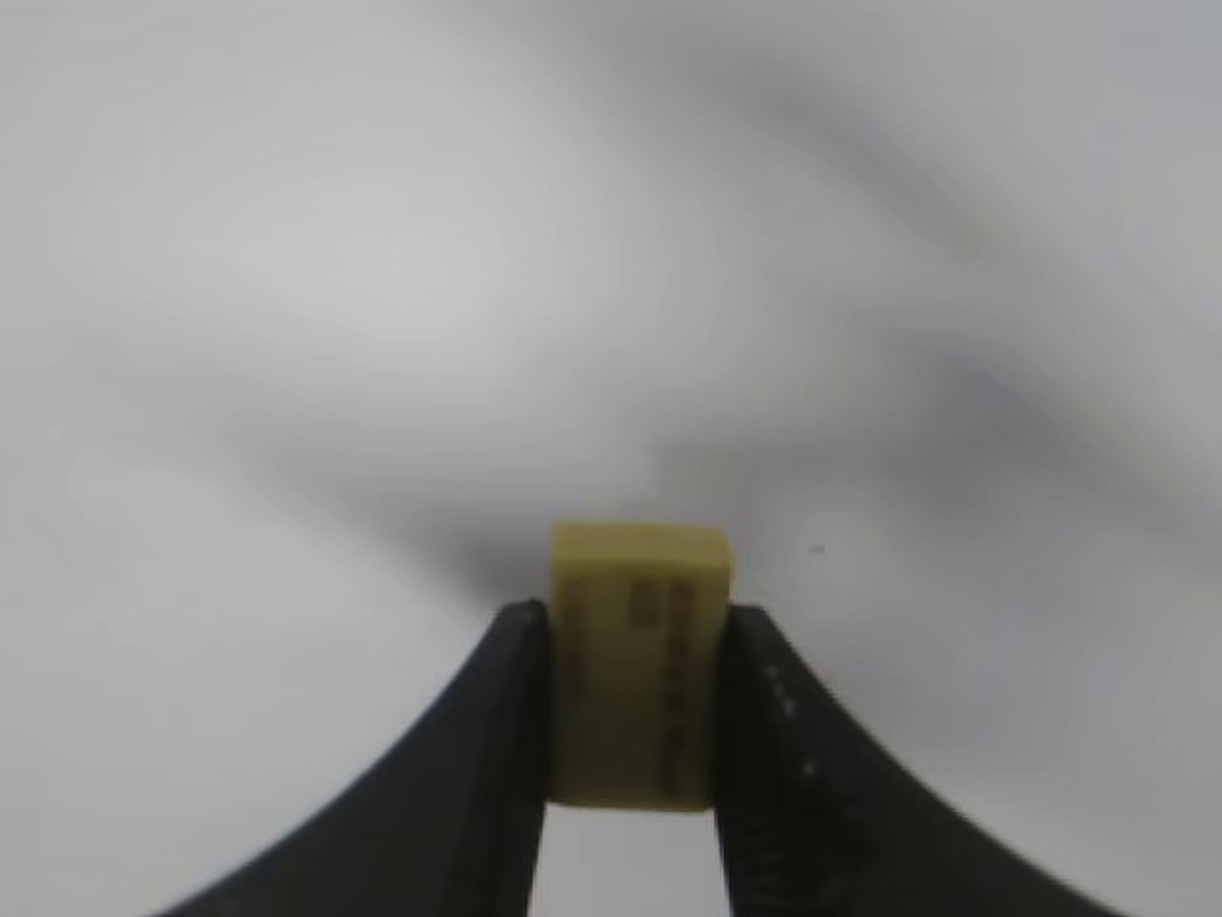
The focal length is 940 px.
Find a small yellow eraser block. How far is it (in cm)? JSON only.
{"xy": [638, 610], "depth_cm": 10.4}
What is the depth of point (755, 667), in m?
0.099
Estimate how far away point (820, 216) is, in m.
0.139
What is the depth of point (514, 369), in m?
0.147
